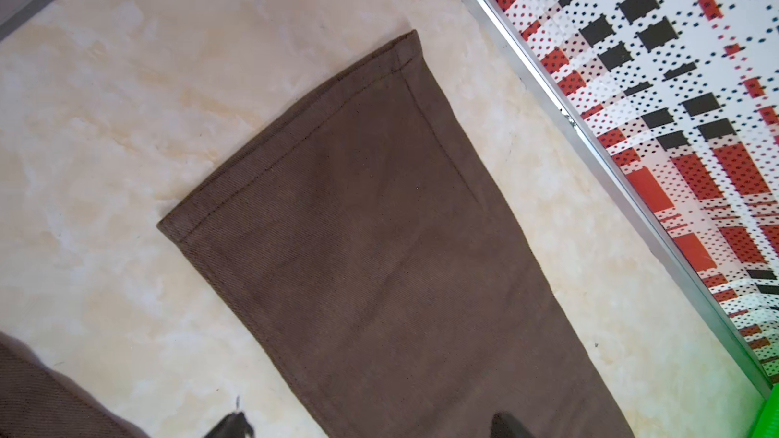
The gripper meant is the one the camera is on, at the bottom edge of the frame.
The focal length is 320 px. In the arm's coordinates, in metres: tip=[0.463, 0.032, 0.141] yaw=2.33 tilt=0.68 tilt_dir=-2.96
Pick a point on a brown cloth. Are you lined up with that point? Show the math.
Brown cloth: pixel (350, 232)
Where the gripper would land if it went straight down: (288, 348)
Offset right in the picture: about 0.042 m
Offset up in the picture: about 0.073 m
Picture right, in the arm's axes = (cos(yaw), sin(yaw)) = (cos(2.33), sin(2.33)) = (-0.688, 0.725)
Picture up, in the arm's axes = (-sin(yaw), cos(yaw)) = (-0.725, -0.688)
Move = offset right * picture right + offset up * picture up = 0.042 * (-0.688, 0.725) + 0.073 * (-0.725, -0.688) = (-0.082, -0.020) m
Target = tip + move = (0.463, 0.032) + (-0.082, -0.020) = (0.381, 0.012) m
Distance to move = sqrt((-0.082)^2 + (-0.020)^2) = 0.084 m
Lined up (within 0.02 m)? 0.084 >= 0.02, so no
